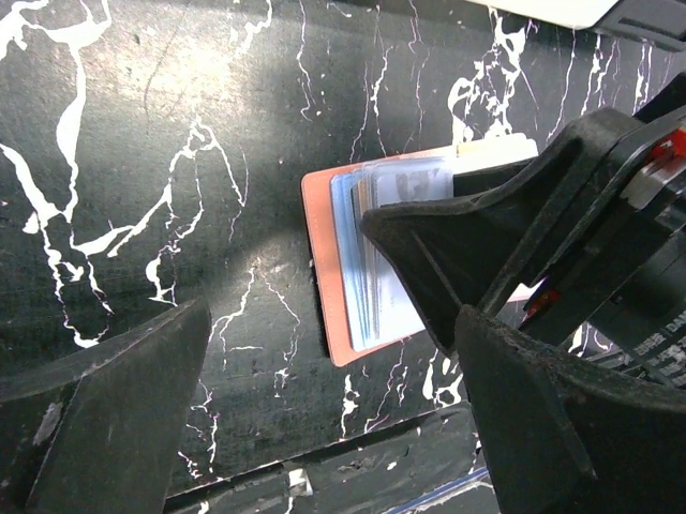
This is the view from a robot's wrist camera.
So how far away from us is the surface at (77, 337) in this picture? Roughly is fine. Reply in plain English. The distance between the lens and the surface at (77, 337) is 166 mm.
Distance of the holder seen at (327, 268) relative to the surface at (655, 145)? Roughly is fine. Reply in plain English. The straight-line distance between the surface at (655, 145) and the holder seen at (327, 268) is 144 mm.
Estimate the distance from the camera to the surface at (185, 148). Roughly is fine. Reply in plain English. The distance between the lens and the surface at (185, 148) is 170 mm.
